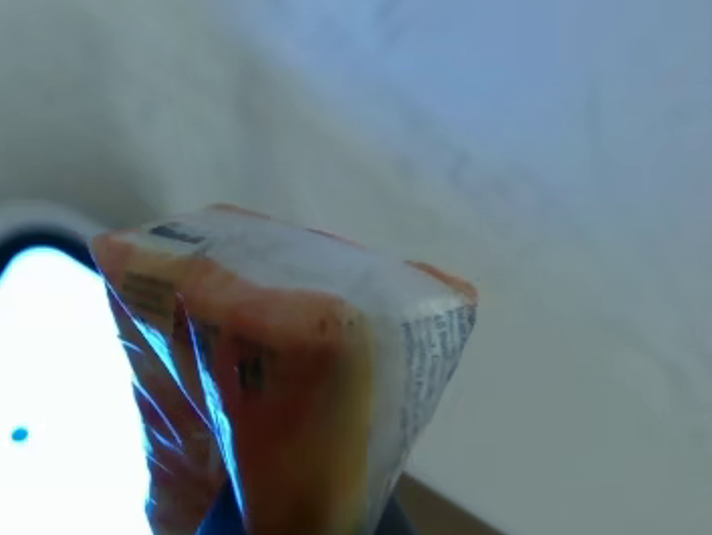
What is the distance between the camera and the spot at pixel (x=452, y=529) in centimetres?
The depth is 35.8 centimetres.
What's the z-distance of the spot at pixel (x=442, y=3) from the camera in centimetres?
Approximately 18.8 centimetres.
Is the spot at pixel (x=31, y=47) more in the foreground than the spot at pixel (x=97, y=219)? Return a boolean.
True
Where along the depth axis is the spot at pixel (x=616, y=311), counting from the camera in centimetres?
I'd say 25.8 centimetres.
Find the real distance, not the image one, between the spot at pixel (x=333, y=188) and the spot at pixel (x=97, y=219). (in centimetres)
~9.4 centimetres
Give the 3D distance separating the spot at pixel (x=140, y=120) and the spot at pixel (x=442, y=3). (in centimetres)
Best guess: 10.4 centimetres.
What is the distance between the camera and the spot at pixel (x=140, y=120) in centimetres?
I'd say 21.9 centimetres.
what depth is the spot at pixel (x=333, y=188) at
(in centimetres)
Roughly 23.1 centimetres.
